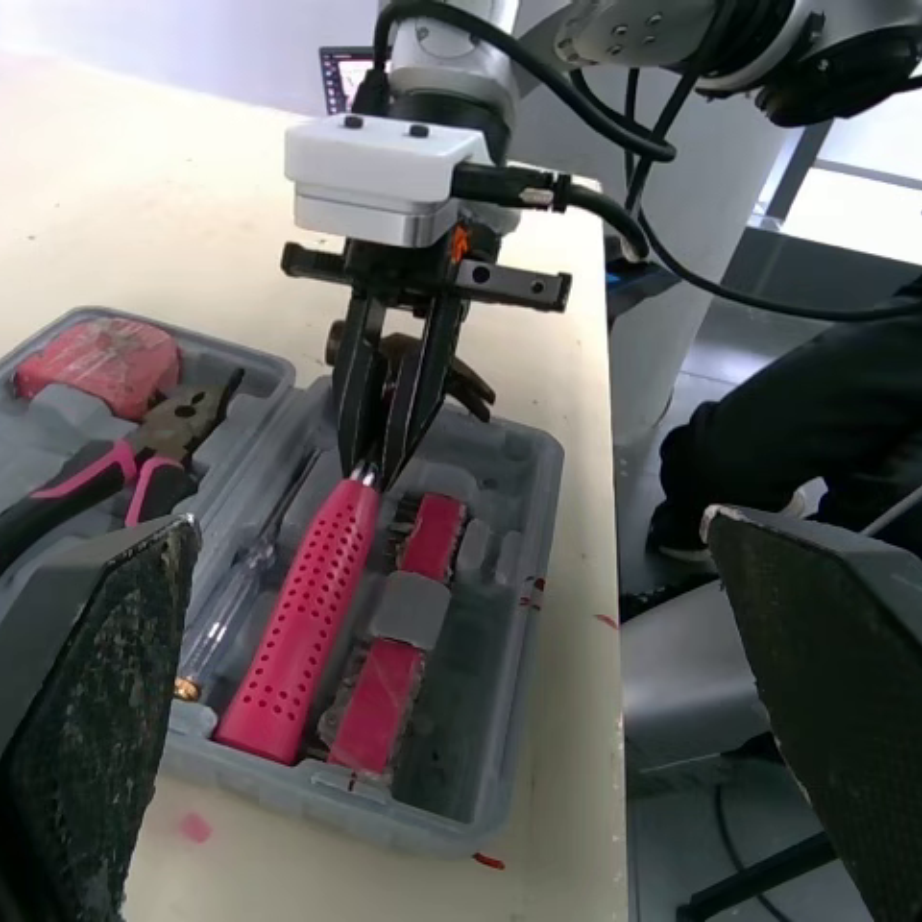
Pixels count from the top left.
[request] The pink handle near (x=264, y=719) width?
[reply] About 2.1 cm.
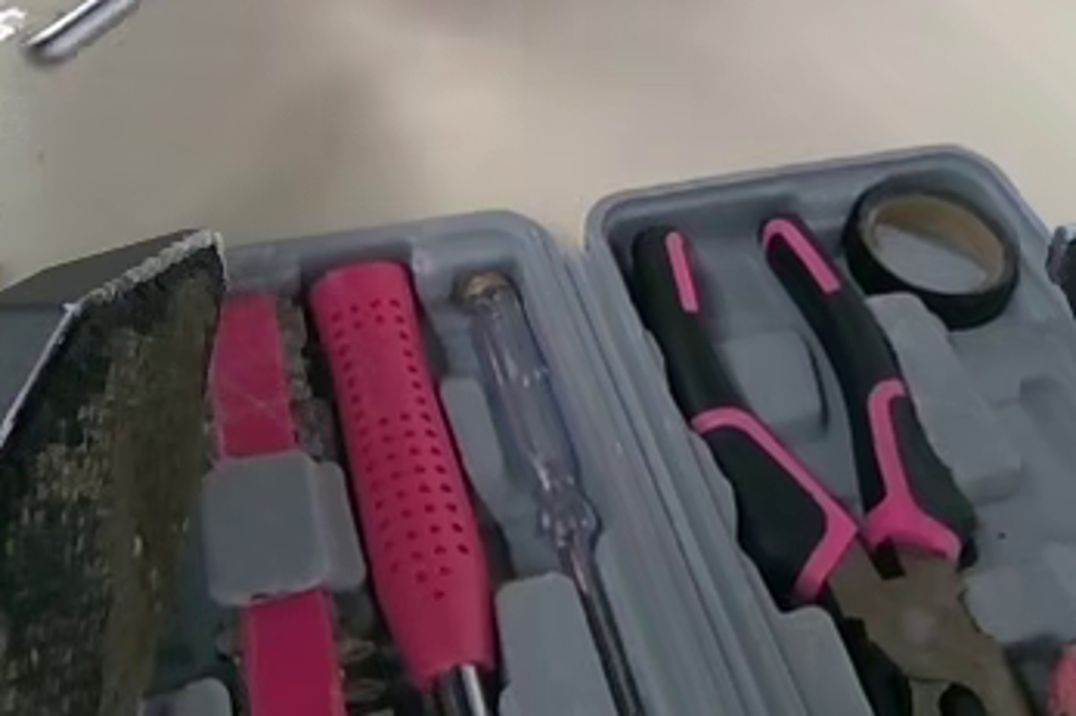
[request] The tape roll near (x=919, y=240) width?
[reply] About 4.3 cm.
